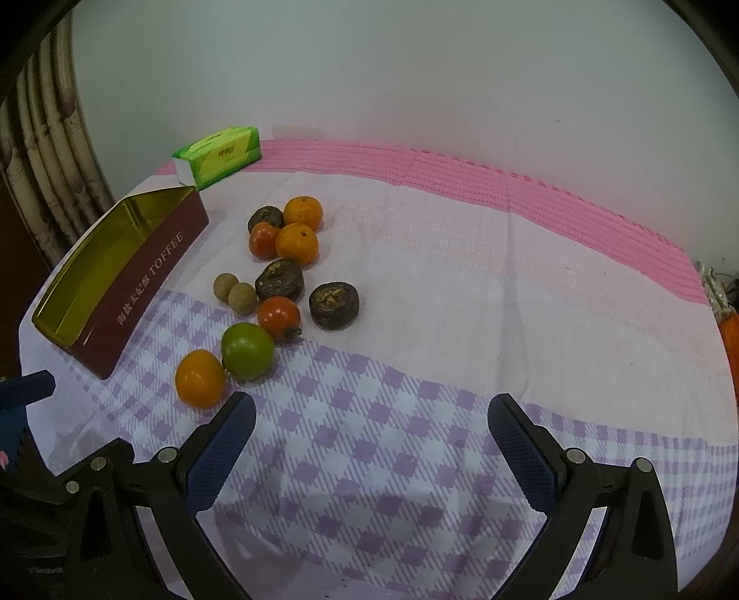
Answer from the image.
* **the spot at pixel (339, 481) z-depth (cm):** 14
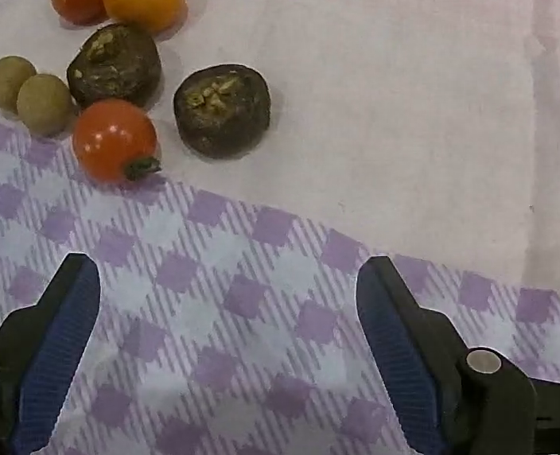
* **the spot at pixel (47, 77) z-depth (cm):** 17
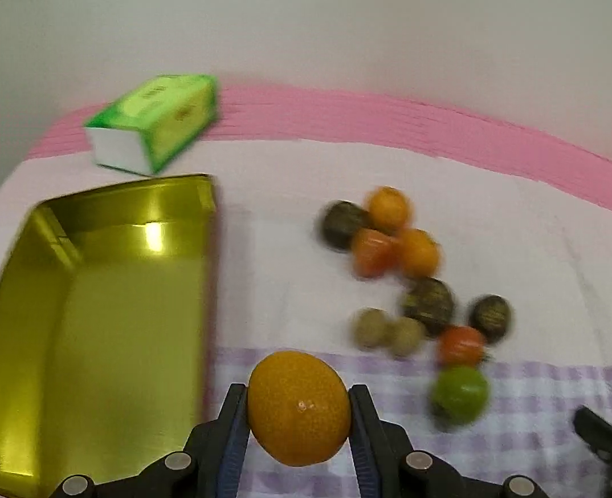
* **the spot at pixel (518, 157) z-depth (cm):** 40
